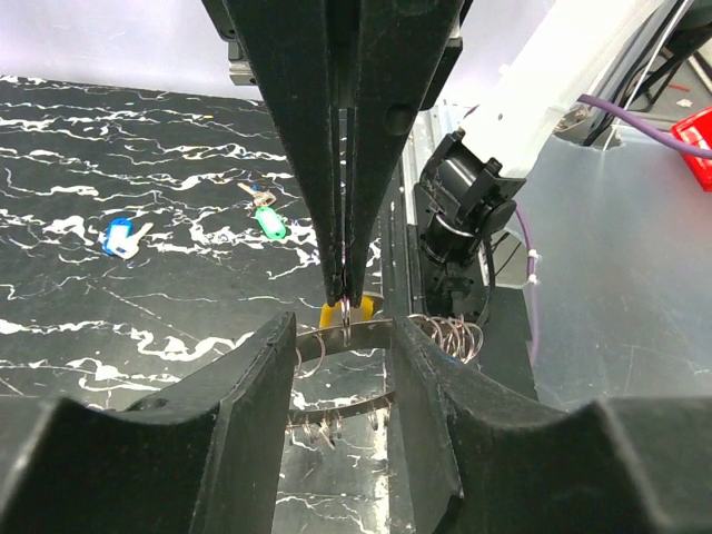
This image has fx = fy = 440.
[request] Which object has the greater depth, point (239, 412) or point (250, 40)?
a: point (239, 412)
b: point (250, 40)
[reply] b
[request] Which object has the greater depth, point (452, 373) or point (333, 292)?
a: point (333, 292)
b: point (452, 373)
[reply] a
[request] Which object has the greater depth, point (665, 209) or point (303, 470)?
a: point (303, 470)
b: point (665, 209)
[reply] b
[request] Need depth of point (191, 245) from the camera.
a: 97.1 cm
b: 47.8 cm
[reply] b
